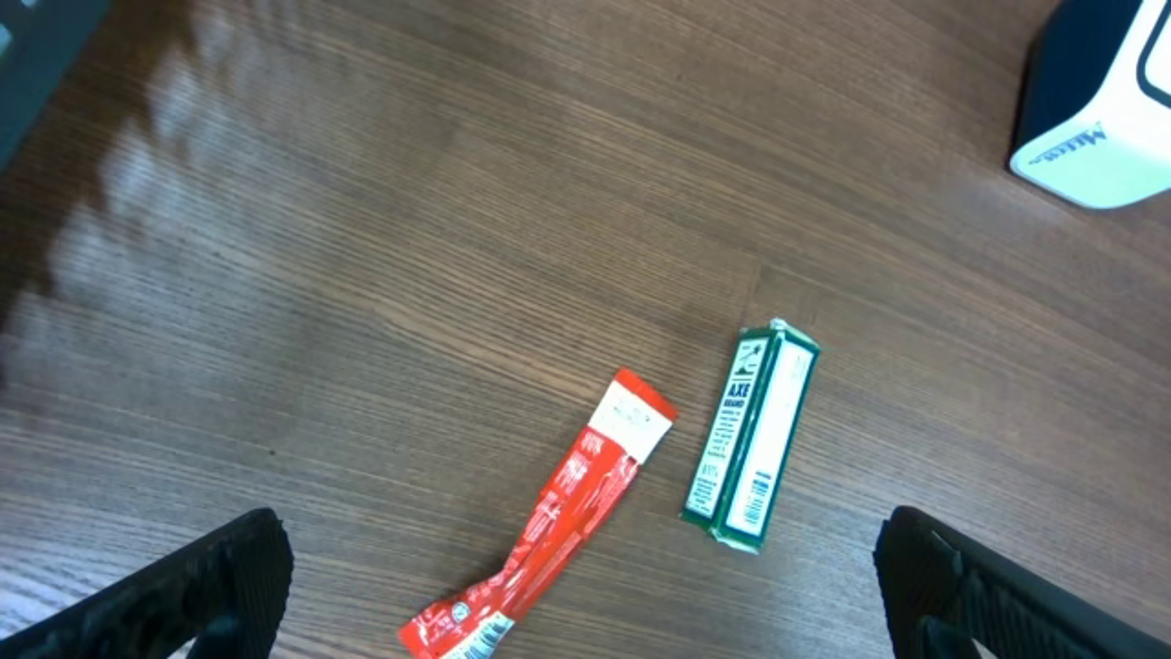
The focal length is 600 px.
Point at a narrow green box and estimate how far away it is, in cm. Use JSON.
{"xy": [762, 401], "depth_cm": 26.0}
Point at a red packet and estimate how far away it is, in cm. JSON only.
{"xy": [458, 630], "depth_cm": 23.8}
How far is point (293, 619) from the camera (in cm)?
23.1
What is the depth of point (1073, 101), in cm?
31.7
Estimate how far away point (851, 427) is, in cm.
30.8
